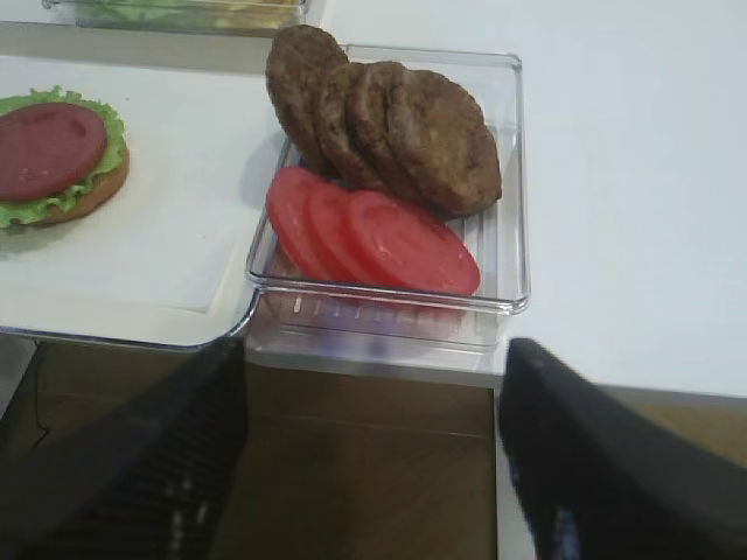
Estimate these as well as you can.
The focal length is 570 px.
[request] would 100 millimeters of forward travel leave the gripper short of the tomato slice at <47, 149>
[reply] yes
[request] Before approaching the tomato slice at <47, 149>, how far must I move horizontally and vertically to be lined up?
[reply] left 191 millimeters, then up 6 millimeters
